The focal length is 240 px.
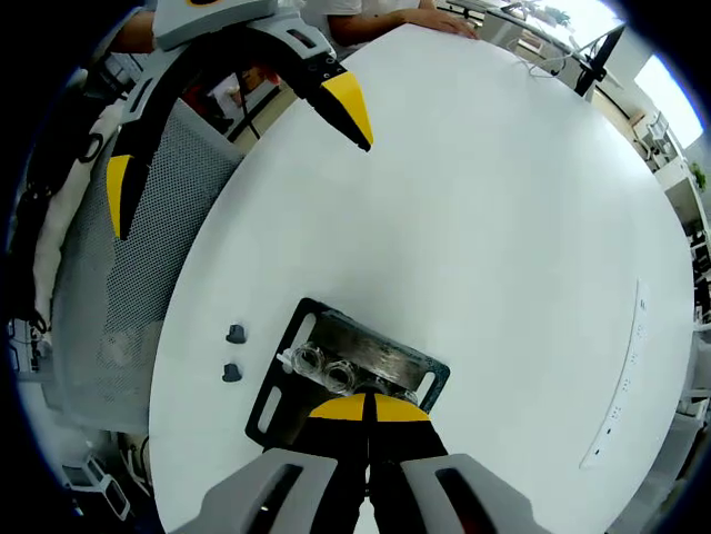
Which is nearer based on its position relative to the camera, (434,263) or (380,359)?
(380,359)

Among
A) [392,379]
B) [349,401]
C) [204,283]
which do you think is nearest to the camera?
[349,401]

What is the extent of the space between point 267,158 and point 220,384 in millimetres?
249

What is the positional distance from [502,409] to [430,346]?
0.330 feet

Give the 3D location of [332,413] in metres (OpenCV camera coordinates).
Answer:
(-0.013, 0.053, 0.085)

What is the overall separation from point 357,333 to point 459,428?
13.5cm

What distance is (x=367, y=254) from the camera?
0.656 ft

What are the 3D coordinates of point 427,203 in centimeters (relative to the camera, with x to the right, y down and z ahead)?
(5.7, -7.4, 20.4)

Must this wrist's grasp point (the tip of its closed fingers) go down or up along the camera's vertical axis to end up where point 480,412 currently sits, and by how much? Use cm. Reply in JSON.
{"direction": "down", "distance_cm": 5.5}

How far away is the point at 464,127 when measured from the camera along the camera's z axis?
0.716ft

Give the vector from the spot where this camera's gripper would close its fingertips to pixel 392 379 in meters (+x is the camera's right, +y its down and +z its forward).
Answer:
(0.013, -0.001, 0.014)

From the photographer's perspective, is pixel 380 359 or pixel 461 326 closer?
pixel 380 359

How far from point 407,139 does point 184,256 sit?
30.2 cm

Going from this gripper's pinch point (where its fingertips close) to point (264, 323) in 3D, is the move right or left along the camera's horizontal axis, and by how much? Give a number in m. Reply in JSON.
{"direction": "left", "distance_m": 0.094}

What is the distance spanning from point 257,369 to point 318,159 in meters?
0.22

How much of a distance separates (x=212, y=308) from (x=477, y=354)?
0.25 meters

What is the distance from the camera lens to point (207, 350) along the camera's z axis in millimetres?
195

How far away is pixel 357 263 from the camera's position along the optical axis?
199 mm

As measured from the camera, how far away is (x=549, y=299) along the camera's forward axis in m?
0.18

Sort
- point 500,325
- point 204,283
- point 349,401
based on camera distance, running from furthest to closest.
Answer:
1. point 204,283
2. point 500,325
3. point 349,401

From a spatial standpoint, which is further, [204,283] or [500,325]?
[204,283]

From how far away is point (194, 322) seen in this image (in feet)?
0.66

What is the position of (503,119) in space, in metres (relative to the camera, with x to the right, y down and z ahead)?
(0.187, -0.220, 0.220)

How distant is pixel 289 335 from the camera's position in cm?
18.8

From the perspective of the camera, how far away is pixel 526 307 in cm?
18.3

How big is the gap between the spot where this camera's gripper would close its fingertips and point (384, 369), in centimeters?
1.9

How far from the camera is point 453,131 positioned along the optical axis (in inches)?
8.56
